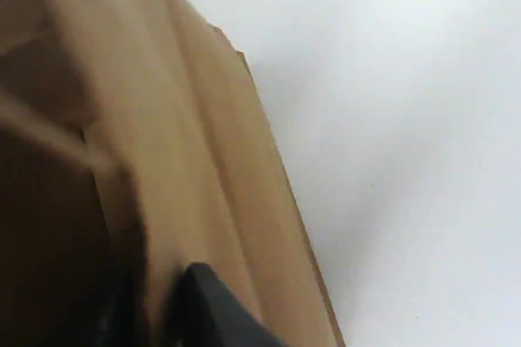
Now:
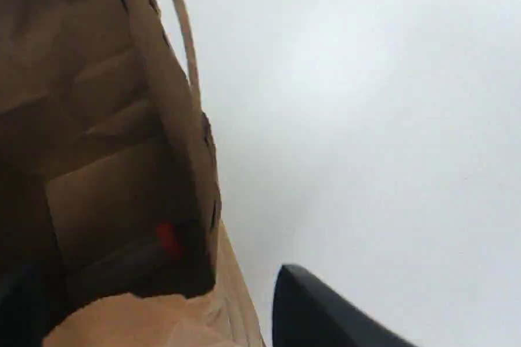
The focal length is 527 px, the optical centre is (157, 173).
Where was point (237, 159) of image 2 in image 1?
[297, 95]
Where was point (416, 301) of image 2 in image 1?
out of view
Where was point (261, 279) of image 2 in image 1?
[337, 253]
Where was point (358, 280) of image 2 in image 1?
[475, 251]
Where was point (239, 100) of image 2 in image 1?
[296, 13]
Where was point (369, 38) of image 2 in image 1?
out of view
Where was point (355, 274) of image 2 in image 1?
[471, 242]
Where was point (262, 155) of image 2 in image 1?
[331, 86]
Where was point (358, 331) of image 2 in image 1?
on the gripper
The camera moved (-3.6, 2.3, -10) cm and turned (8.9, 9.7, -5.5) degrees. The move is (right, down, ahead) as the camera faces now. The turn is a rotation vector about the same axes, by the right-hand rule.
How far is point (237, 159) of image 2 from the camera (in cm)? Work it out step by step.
Same point in image 1: (297, 95)
Lens distortion: small
Without the rotation = (297, 95) rotated by (-8.9, -9.7, 5.5) degrees = (207, 188)
Disparity in x = 207 − 237 = -30 px
Pixels from centre = 207 − 157 = 50 px
Depth = (focal length × move right − pixels from centre × move ahead) / disparity = (527 × (-3.6) − 50 × (-10)) / (-30) = (-1897.2 − (-500)) / (-30) = -1397.2 / (-30) = 46.6 cm
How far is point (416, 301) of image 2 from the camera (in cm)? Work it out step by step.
Same point in image 1: out of view, so can't triangulate
Depth by eye ≈ 39.7 cm
